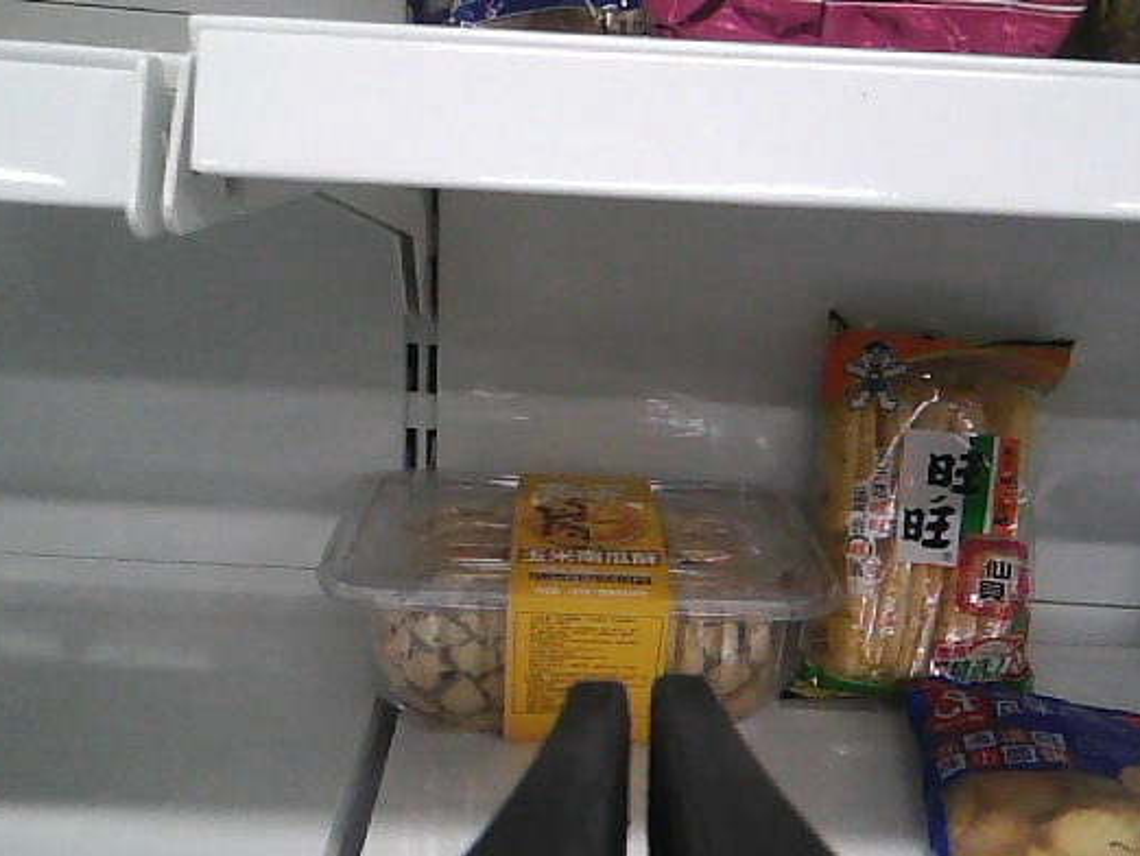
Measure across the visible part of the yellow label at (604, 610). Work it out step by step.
Real size ≈ 7.1 cm
Opposite edges: (508, 606), (670, 614)
Size in pixels = sqrt((670 - 508)^2 + (614 - 606)^2) = 162 px
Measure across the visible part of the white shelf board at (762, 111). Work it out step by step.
Real size ≈ 2.9 cm
Opposite edges: (757, 203), (766, 46)
Size in pixels = sqrt((766 - 757)^2 + (203 - 46)^2) = 157 px
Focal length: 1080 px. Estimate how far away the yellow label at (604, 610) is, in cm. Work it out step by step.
Distance = focal length * real size / size in pixels = 1080 * 7.1 / 162 = 47.3 cm
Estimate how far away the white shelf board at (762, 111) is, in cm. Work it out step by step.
Distance = focal length * real size / size in pixels = 1080 * 2.9 / 157 = 19.9 cm
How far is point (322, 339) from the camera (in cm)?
58.7
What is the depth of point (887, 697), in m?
0.562
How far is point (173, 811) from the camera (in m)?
0.464
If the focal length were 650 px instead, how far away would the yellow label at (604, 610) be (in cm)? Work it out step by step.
Distance = focal length * real size / size in pixels = 650 * 7.1 / 162 = 28.5 cm
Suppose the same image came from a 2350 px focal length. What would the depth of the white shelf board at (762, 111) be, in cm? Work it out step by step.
Distance = focal length * real size / size in pixels = 2350 * 2.9 / 157 = 43.4 cm
